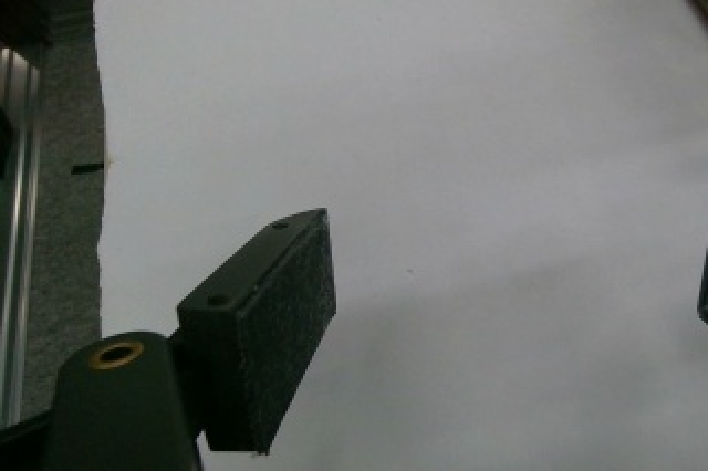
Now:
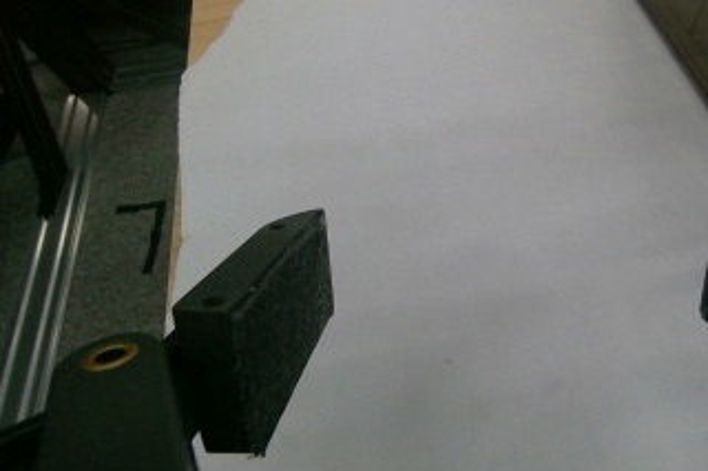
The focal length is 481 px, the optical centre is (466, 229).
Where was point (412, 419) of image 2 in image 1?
[374, 331]
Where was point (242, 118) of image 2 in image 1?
[169, 26]
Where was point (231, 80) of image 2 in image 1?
out of view
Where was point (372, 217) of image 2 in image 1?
[322, 126]
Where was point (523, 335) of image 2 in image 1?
[490, 239]
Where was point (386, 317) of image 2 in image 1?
[341, 229]
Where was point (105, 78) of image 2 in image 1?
[41, 28]
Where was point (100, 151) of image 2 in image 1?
[47, 109]
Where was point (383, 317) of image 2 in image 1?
[339, 229]
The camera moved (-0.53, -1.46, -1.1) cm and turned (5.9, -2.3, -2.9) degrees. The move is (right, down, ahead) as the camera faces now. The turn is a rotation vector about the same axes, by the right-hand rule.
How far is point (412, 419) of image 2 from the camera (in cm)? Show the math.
In image 1: (374, 331)
Lens distortion: small
Corrected for the turn = (374, 331) rotated by (-5.9, 2.3, 2.9) degrees = (385, 379)
Shift in y = 379 - 419 = -40 px
Pixels from centre = 379 - 229 = 150 px
Depth = (focal length * move down - pixels from centre * move ahead) / shift = (481 * (-1.46) - 150 * (-1.1)) / (-40) = (-702.26 - (-165)) / (-40) = -537.26 / (-40) = 13.4 cm
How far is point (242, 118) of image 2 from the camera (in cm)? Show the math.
In image 1: (169, 26)
Lens distortion: small
Corrected for the turn = (169, 26) rotated by (-5.9, 2.3, 2.9) degrees = (214, 73)
Shift in y = 73 - 118 = -45 px
Pixels from centre = 73 - 229 = -156 px
Depth = (focal length * move down - pixels from centre * move ahead) / shift = (481 * (-1.46) - (-156) * (-1.1)) / (-45) = (-702.26 - 171.6) / (-45) = -873.86 / (-45) = 19.4 cm
